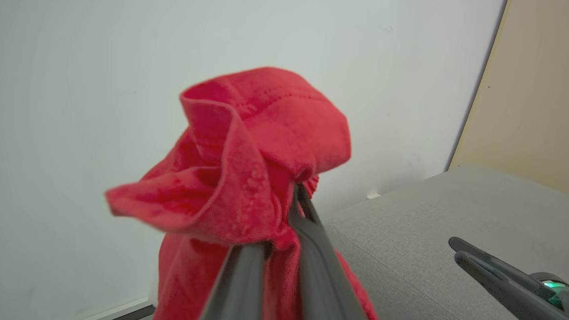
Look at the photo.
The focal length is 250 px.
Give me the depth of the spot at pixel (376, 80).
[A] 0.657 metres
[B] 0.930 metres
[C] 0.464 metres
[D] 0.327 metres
B
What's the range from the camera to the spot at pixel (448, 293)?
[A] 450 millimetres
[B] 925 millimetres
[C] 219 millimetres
A
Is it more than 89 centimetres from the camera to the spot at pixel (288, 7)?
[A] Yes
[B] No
B
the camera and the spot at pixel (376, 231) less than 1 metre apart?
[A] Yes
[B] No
A
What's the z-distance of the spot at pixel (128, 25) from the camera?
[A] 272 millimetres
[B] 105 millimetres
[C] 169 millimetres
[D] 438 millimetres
D
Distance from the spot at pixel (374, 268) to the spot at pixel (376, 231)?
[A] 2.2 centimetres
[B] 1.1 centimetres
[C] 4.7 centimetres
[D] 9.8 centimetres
D
